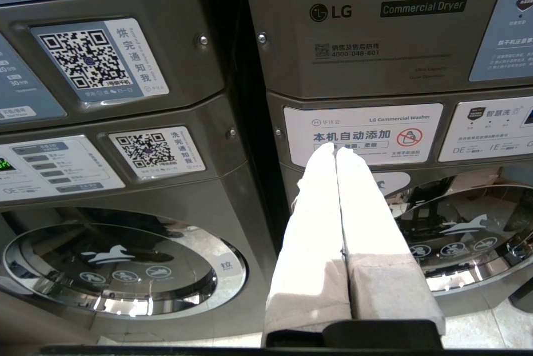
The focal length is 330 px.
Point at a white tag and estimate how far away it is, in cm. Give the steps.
Location: (388, 132)
Endpoints: (288, 137), (435, 133)
Apparent size = sqrt((435 - 288)^2 + (137 - 133)^2) = 147 px
Physical size: about 18.9 cm
Distance = focal length * physical size / apparent size = 330 * 18.9 / 147 = 42.4 cm
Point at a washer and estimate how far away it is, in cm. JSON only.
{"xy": [131, 247], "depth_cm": 64.2}
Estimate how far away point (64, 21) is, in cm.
29.0
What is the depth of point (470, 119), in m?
0.40
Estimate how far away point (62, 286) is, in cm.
75.5
